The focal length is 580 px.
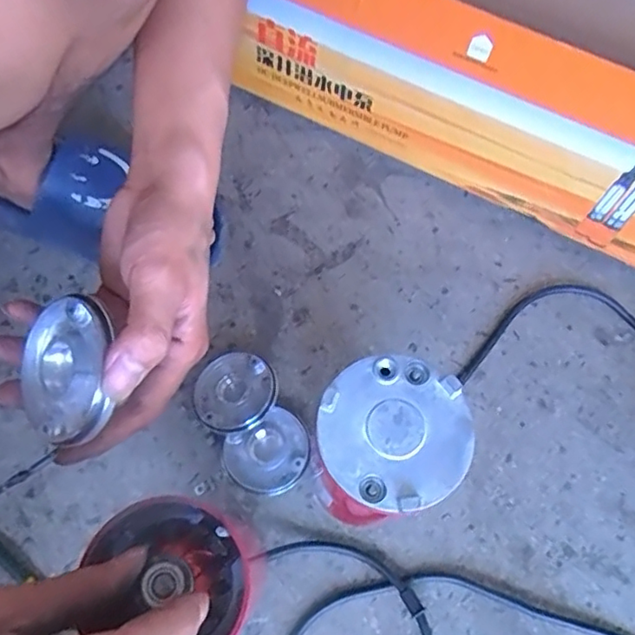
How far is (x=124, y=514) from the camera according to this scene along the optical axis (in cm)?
27.5

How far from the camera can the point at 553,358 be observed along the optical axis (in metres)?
0.553

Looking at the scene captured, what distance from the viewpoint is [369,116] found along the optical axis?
1.909ft

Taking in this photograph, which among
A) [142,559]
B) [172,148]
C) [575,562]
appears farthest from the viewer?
[575,562]

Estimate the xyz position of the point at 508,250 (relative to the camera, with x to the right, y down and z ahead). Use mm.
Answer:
(195, -68, 594)

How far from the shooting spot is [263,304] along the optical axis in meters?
0.563

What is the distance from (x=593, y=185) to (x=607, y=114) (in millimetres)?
75

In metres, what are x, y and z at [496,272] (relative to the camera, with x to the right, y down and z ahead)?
(0.180, -0.045, 0.586)

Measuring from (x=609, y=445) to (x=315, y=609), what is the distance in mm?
295

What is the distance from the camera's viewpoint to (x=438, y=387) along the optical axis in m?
0.289

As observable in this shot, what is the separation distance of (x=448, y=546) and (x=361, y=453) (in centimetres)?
26.2

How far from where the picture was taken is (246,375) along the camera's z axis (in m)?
0.516

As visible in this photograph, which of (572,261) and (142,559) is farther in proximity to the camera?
(572,261)

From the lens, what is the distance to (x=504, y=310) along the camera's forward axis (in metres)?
0.573

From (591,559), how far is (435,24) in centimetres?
46.1

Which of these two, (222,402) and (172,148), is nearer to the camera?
(172,148)

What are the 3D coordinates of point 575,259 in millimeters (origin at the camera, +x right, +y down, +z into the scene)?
(263, -59, 595)

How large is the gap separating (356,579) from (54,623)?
300 mm

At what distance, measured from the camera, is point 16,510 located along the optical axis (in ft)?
1.604

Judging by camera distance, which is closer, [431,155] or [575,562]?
[575,562]

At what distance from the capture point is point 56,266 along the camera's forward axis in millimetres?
572

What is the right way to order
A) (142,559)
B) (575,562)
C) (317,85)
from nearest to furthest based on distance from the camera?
(142,559) < (575,562) < (317,85)

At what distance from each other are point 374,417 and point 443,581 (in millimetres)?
266
